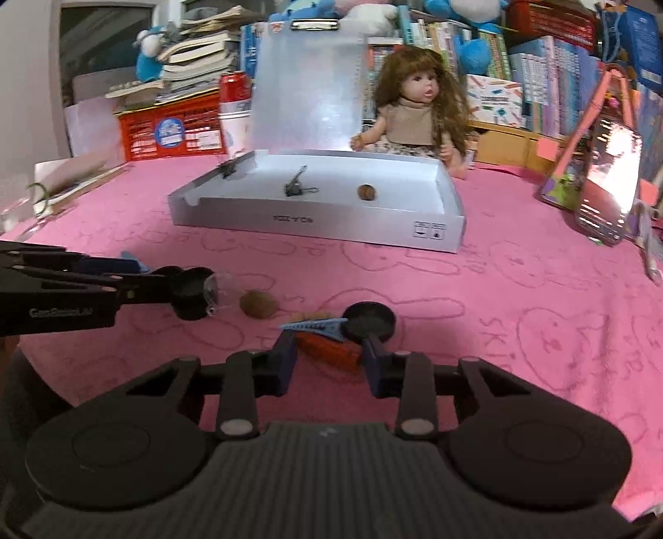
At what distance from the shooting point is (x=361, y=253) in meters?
0.259

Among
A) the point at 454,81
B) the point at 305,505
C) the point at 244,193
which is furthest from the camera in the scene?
the point at 454,81

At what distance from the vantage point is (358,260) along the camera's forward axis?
0.824 feet

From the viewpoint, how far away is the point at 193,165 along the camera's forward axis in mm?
555

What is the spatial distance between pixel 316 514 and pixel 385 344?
14.4cm

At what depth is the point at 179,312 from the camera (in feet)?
0.615

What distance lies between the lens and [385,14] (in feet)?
1.610

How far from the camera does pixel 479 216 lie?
0.335 m

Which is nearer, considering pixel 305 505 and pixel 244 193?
pixel 305 505

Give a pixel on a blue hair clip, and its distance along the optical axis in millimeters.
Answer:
(315, 326), 173 millimeters

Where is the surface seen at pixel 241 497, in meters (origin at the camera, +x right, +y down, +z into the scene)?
(-0.014, 0.036, 0.038)

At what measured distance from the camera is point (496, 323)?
7.37 inches

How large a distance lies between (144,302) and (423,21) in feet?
2.286

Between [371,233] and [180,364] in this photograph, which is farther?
[371,233]

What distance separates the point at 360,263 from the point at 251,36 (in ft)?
1.899

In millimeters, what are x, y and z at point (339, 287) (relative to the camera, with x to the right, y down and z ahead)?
(6, 13, 223)

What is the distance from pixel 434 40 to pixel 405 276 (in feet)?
1.866

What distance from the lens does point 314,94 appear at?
525mm
